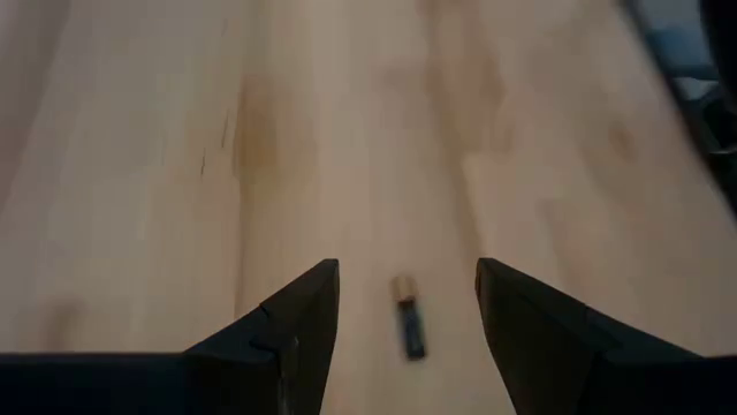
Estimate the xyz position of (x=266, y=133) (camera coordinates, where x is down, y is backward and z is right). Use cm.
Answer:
(-4.7, -22.4, -6.3)

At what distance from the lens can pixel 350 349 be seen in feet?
0.60

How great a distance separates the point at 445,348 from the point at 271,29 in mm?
234

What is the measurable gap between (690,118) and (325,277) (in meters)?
0.35

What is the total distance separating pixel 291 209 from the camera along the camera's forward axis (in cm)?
20.7

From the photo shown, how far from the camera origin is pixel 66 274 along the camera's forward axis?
6.87 inches

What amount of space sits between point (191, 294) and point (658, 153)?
0.32m

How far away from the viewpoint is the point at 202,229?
0.19 m

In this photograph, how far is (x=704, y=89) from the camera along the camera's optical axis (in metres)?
0.31

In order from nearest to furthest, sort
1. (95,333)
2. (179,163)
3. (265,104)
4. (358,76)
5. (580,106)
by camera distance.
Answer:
(95,333) → (179,163) → (265,104) → (358,76) → (580,106)

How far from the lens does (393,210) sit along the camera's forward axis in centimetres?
21.7

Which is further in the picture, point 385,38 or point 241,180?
point 385,38

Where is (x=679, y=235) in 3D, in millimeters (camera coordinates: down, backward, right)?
(16, -244, 204)

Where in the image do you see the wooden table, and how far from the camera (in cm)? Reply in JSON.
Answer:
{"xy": [139, 151], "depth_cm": 20.6}

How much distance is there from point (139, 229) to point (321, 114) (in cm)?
12.1

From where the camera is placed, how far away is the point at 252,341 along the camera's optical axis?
6.0 centimetres

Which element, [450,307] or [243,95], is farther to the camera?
[243,95]

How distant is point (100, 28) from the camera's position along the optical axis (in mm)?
235
